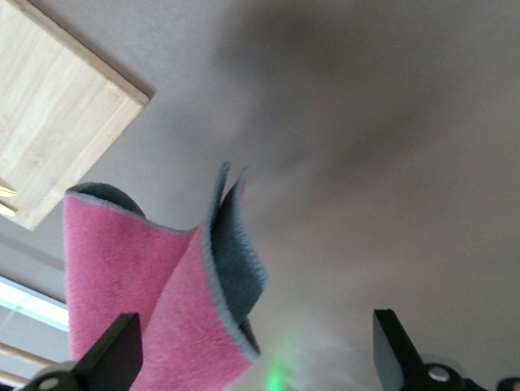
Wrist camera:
> Is the wooden board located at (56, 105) further left than the gripper is?
yes
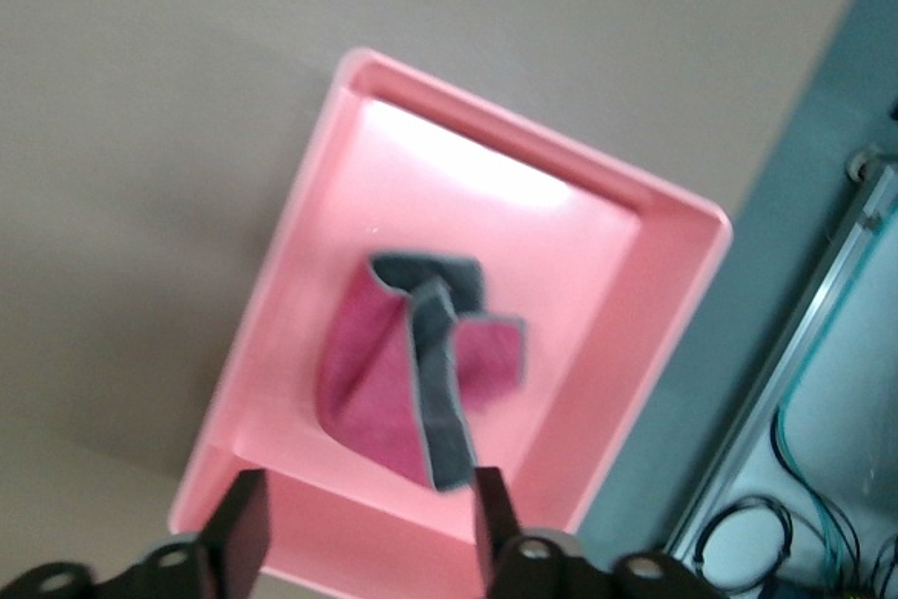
> Is the cloth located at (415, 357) further left than the gripper is?
no
